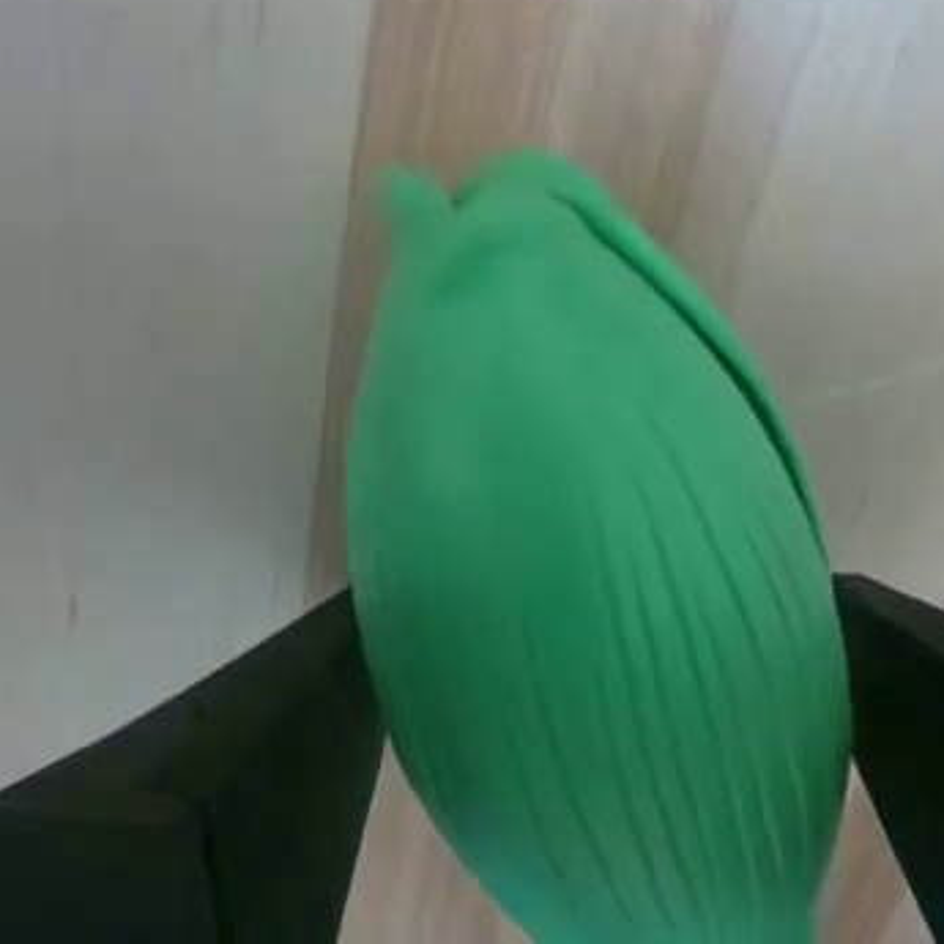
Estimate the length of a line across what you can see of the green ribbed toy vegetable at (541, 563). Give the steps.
Actual span ≈ 4.3 cm
Edge pixels: (352, 589), (819, 526)
Span in the image = sqrt((819 - 352)^2 + (589 - 526)^2) = 471 px
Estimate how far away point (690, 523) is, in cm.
7.3
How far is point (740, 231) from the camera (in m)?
0.097
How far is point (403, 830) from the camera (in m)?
0.131
